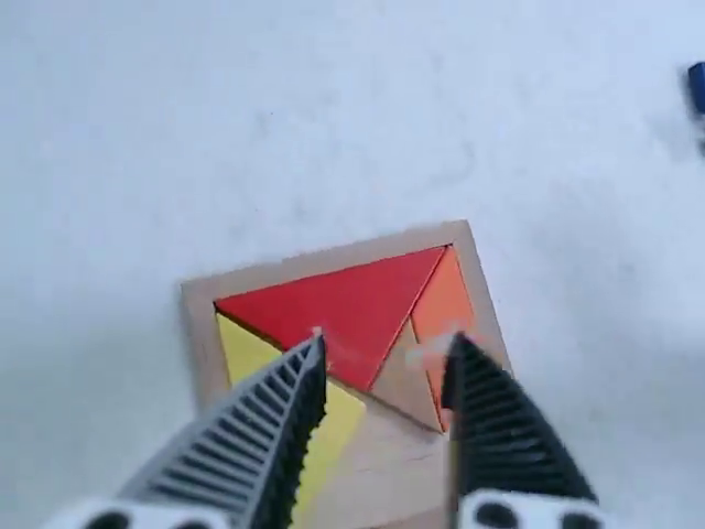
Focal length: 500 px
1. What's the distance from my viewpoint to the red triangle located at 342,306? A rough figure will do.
19 centimeters
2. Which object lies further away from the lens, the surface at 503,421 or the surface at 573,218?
the surface at 573,218
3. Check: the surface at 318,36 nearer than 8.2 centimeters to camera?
no
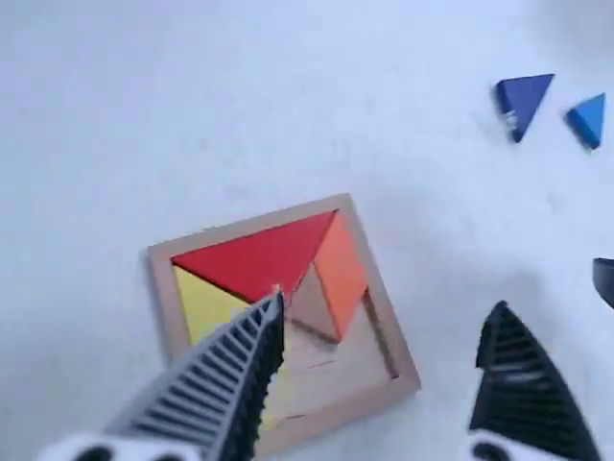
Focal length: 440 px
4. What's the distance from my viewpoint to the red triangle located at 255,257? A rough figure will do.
23 centimeters
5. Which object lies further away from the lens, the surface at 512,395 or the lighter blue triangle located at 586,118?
the lighter blue triangle located at 586,118
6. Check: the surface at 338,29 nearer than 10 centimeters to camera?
no
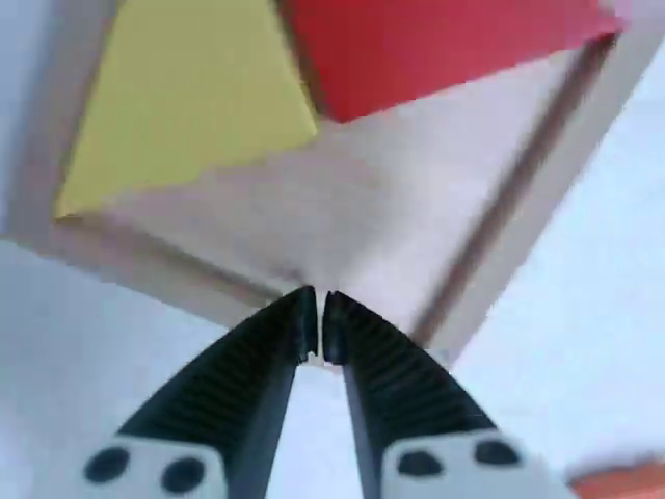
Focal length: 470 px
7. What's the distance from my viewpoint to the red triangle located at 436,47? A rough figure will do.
12 centimeters
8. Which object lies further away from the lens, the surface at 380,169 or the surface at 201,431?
the surface at 380,169
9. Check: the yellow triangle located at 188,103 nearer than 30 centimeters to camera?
yes
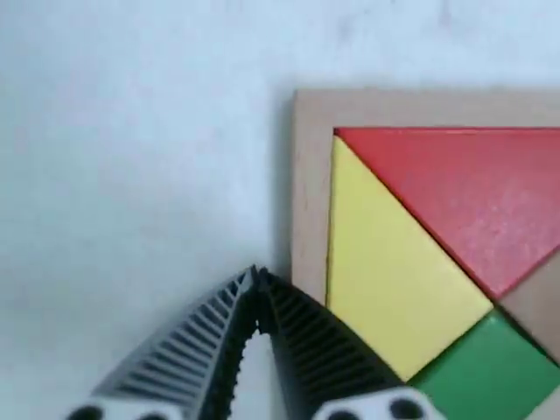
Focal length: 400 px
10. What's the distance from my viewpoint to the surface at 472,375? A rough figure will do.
14 centimeters
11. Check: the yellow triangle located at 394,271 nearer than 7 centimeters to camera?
no
